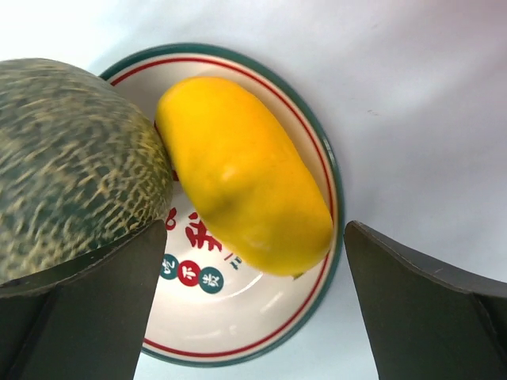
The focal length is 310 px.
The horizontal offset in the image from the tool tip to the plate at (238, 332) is 0.4 inches to the left.
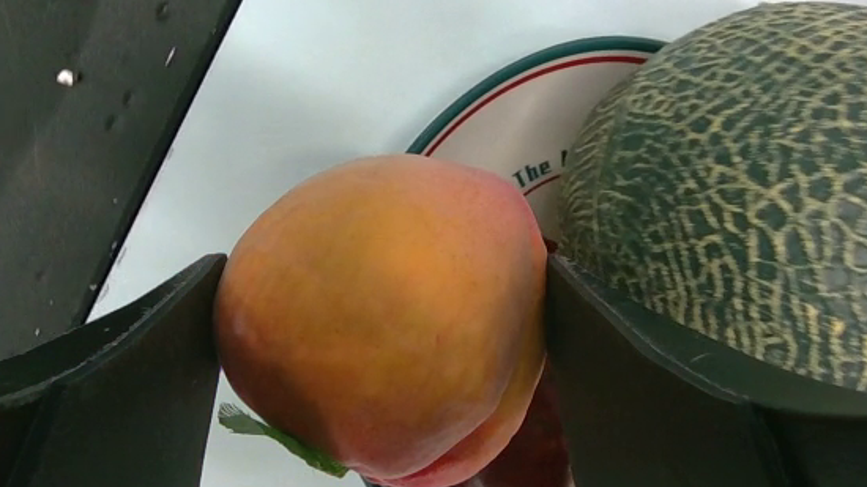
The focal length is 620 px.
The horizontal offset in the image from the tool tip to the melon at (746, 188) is 3.0 inches to the right.
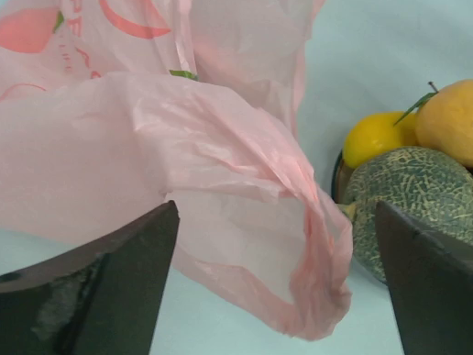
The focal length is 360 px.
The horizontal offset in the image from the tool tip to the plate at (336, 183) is 2.6 inches to the right.
